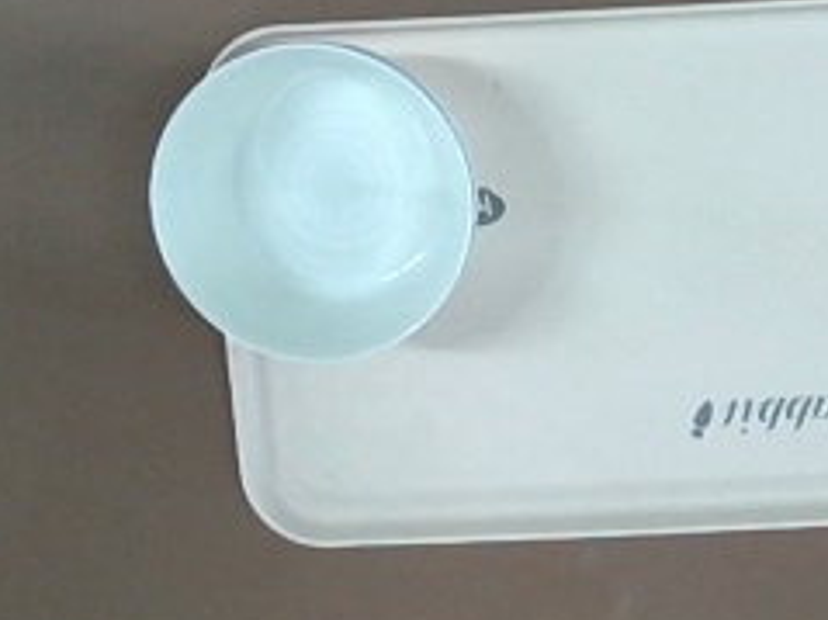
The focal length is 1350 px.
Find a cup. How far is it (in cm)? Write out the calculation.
Location: (310, 195)
Edge pixels: (198, 85), (431, 318)
Size in the image = √((431 - 198)² + (318 - 85)²) = 330 px
True size ≈ 12.2 cm
Distance = focal length × true size / size in the image = 1350 × 12.2 / 330 = 49.9 cm
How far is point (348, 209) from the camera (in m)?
0.54
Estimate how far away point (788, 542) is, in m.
0.57
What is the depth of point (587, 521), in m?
0.57
